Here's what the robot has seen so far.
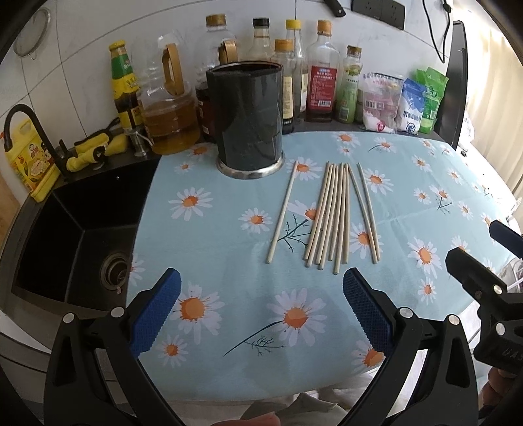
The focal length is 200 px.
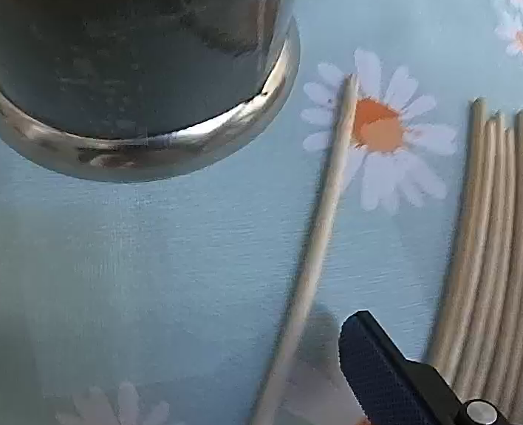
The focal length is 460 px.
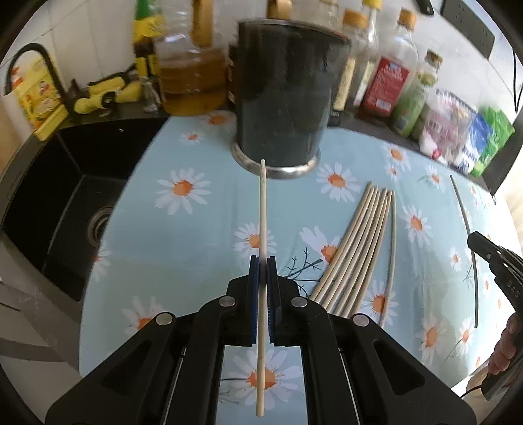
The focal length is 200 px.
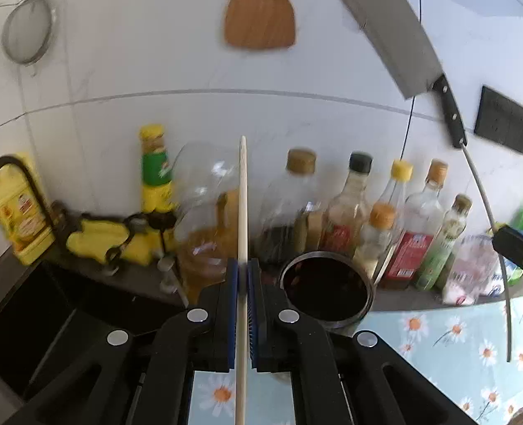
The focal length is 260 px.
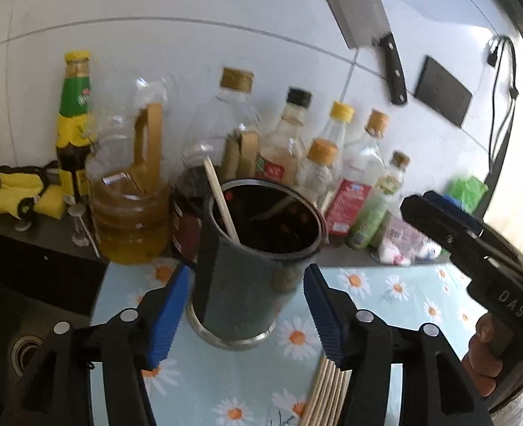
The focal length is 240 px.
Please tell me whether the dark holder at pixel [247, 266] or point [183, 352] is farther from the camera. Point [183, 352].
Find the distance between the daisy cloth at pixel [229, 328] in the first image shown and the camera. About 17.4 cm.
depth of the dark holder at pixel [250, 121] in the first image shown About 24.3 cm.
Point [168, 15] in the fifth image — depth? About 22.3 cm.
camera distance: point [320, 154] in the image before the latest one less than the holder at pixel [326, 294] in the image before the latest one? No.
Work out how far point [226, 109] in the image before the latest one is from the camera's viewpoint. About 35.3 cm.
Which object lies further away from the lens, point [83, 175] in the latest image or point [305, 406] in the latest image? Point [83, 175] in the latest image.
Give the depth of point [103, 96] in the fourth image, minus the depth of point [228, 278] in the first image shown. 14.3 cm.
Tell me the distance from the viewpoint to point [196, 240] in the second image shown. About 12.9 cm.
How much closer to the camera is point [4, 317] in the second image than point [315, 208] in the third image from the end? 10.4 cm.
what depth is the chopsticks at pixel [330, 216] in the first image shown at About 25.6 cm.
